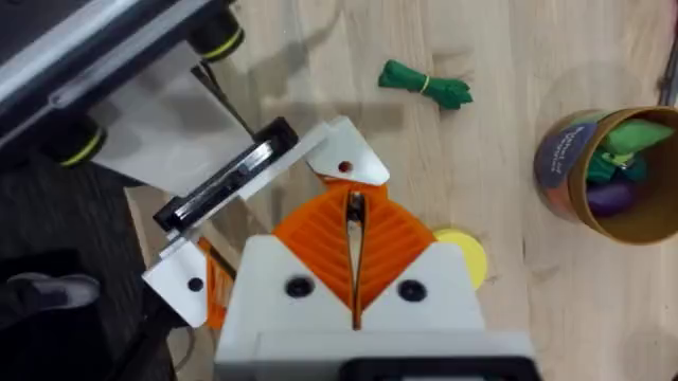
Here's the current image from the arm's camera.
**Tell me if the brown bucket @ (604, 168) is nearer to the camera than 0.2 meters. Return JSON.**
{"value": false}

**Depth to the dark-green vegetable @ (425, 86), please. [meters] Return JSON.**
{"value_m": 0.413}

